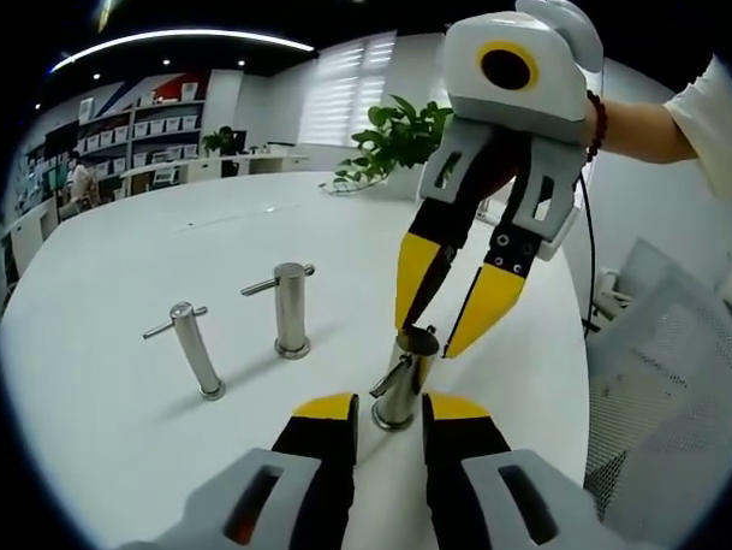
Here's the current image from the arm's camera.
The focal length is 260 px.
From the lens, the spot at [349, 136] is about 312 cm away.
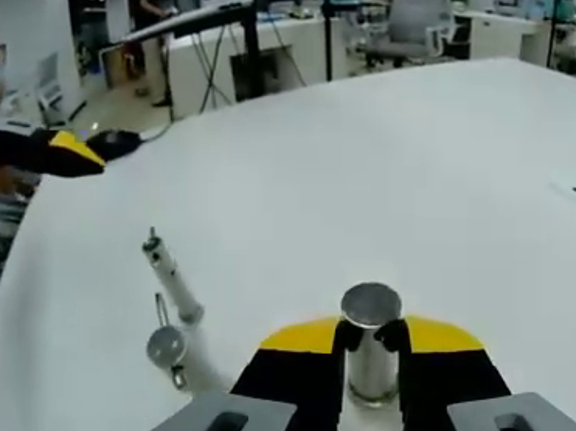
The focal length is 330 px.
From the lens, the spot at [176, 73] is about 180 cm away.
